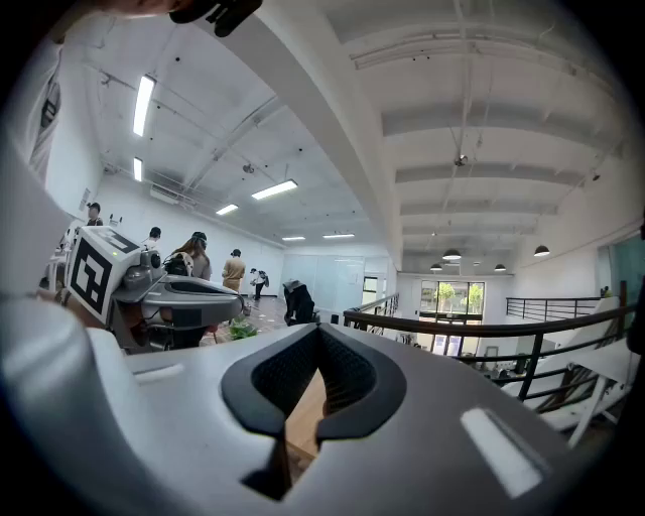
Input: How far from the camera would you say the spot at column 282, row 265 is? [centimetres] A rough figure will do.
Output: 681 cm
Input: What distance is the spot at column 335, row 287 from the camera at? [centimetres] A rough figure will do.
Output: 588 cm
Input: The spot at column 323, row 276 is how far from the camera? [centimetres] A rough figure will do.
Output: 611 cm
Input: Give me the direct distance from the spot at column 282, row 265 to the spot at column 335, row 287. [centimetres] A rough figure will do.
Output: 262 cm
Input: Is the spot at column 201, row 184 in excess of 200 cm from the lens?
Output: yes
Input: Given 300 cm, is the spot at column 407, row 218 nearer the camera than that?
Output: no
